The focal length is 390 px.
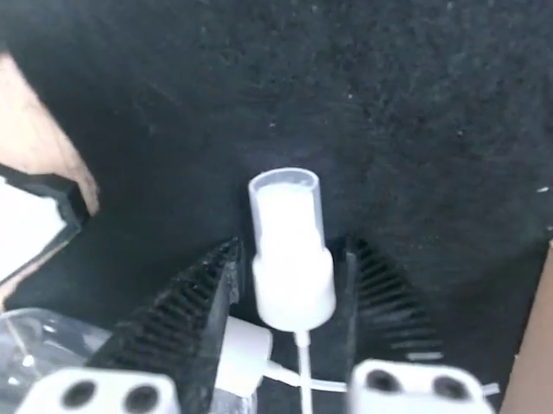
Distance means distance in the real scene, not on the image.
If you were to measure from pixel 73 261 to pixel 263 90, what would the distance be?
8.2 cm

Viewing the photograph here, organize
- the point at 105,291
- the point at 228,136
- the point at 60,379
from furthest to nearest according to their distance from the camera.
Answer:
the point at 105,291 → the point at 228,136 → the point at 60,379

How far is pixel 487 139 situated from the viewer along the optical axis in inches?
3.85

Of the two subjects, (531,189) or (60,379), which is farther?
(531,189)

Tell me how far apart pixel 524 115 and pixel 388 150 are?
0.105 ft

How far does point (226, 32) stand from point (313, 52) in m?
0.02

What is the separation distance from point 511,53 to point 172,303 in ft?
0.33

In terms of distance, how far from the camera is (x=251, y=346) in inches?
4.91

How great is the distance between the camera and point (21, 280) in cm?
13.0

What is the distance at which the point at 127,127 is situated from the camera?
0.330 feet

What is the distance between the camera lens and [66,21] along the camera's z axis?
0.09m

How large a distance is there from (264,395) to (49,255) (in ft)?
0.31

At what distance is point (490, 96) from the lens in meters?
0.09

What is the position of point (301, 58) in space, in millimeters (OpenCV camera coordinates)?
(7, -33, 90)

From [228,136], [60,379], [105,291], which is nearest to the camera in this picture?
[60,379]

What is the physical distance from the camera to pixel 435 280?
0.12 meters

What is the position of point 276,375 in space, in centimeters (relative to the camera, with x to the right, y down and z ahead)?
(0.2, 6.3, 14.2)

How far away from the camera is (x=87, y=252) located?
0.401 ft

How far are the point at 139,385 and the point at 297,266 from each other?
4.7cm

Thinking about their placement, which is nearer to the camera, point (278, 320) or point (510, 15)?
point (510, 15)

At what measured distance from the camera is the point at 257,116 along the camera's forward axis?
0.320 ft

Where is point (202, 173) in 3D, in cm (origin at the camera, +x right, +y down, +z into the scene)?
(-1.9, -0.8, 10.7)
